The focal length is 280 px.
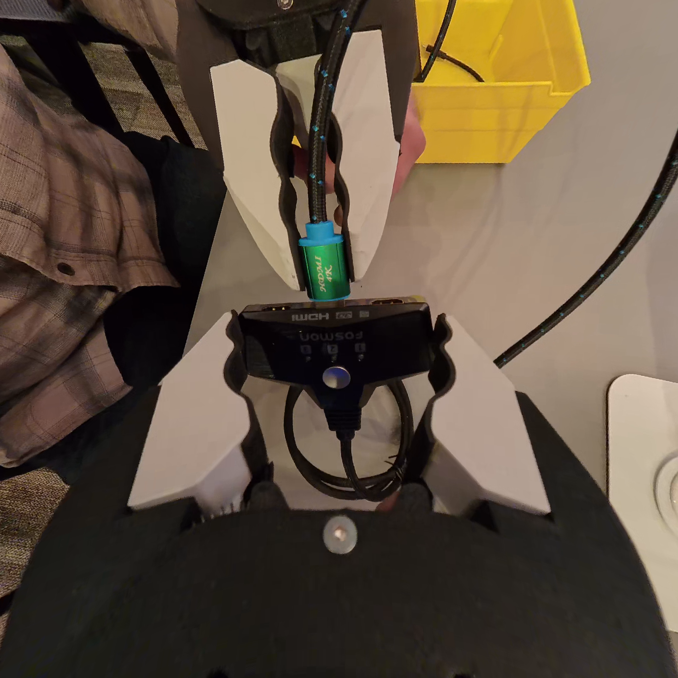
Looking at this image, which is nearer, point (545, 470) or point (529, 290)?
point (545, 470)

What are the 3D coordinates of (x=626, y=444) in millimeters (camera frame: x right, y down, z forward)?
(293, 107, 289)

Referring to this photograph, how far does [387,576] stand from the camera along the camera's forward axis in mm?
45

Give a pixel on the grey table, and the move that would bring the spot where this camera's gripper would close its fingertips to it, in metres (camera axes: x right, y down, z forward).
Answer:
(513,256), offset (0.207, -0.083, 0.184)

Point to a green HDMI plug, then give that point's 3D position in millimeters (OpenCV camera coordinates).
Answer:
[325,269], at (-6, -29, 120)

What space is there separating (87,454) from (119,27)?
0.400 metres

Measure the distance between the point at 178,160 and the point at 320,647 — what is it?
47.9cm

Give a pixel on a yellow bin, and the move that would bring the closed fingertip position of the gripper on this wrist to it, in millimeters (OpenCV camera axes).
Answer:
(495, 102), offset (151, -213, 121)

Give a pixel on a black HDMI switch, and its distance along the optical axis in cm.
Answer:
[333, 345], 13.2 cm

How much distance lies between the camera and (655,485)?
280 millimetres

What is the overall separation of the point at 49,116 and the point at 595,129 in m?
0.624

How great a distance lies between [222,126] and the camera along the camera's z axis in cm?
11.5

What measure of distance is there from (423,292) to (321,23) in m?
0.248

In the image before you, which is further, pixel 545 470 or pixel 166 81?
pixel 166 81

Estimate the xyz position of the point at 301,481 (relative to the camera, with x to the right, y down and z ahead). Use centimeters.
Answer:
(-3.7, 13.8, 27.7)

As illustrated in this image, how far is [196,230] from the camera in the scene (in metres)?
0.366

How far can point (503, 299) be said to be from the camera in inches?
12.78

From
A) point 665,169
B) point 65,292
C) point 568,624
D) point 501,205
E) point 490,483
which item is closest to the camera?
point 568,624

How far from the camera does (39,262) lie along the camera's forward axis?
0.213 meters

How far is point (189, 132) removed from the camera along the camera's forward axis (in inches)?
46.26

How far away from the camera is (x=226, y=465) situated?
65mm
